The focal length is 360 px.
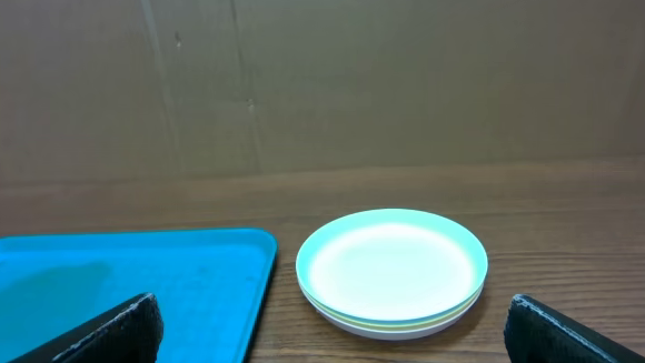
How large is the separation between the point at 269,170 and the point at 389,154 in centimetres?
21.2

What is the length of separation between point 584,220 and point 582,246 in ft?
0.20

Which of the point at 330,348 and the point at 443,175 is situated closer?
the point at 330,348

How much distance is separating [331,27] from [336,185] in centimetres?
24.0

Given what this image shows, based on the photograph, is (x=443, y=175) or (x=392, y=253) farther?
(x=443, y=175)

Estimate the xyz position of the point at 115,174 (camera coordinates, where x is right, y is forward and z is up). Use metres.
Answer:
(-0.385, 0.677, 0.012)

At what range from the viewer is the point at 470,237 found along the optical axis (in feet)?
1.19

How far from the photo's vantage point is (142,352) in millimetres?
88

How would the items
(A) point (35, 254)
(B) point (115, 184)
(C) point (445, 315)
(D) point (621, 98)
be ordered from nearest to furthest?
(C) point (445, 315) < (A) point (35, 254) < (D) point (621, 98) < (B) point (115, 184)

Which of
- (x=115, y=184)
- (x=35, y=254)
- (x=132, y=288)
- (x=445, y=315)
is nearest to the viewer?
(x=445, y=315)

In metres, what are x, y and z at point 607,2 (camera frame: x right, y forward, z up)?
(0.400, 0.491, 0.251)

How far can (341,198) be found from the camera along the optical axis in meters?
0.53

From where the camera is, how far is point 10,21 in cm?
58.1

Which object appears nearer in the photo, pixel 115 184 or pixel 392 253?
pixel 392 253

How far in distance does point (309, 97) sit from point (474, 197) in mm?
295

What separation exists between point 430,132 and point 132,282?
472mm

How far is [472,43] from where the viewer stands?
1.739 ft

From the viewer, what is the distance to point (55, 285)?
404mm

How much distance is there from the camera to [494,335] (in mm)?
292

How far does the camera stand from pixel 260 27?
1.797 feet

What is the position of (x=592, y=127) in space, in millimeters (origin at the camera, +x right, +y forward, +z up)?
(435, 565, 88)

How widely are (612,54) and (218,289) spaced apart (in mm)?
631

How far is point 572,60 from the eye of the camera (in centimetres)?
52.6
